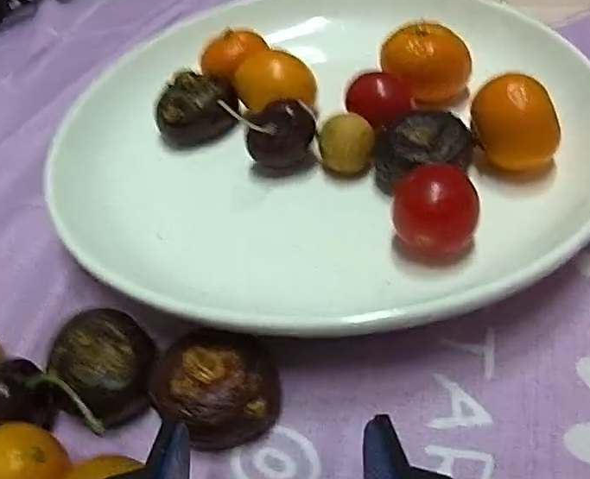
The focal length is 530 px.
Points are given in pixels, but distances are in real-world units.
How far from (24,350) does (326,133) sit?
0.487 ft

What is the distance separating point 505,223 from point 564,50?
4.43 inches

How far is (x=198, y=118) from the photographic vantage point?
241mm

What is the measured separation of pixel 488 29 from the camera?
0.267m

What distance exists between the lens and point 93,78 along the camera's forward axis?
33.6cm

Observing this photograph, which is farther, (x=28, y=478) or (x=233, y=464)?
(x=233, y=464)

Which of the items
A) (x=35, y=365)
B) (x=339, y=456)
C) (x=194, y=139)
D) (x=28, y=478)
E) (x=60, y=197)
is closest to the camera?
(x=28, y=478)

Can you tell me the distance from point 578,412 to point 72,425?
166 millimetres

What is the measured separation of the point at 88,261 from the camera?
0.550ft

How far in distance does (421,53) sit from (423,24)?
0.022 m

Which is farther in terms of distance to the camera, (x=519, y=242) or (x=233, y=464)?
(x=519, y=242)

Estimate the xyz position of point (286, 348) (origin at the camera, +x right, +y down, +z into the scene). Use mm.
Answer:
(-3, 36, 174)

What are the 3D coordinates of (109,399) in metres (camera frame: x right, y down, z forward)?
(-0.058, 0.049, 0.154)

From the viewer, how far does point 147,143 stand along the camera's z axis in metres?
0.259

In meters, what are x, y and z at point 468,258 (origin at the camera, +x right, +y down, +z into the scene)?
(0.061, 0.006, 0.179)

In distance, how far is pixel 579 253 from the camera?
0.600 ft

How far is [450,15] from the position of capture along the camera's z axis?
282 mm

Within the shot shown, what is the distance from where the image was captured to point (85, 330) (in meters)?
0.164

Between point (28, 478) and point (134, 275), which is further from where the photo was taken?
point (134, 275)

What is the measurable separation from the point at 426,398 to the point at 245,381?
56mm

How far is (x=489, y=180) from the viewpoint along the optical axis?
0.684 feet

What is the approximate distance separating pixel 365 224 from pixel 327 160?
34mm

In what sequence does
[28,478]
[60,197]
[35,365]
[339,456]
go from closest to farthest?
[28,478] < [339,456] < [35,365] < [60,197]
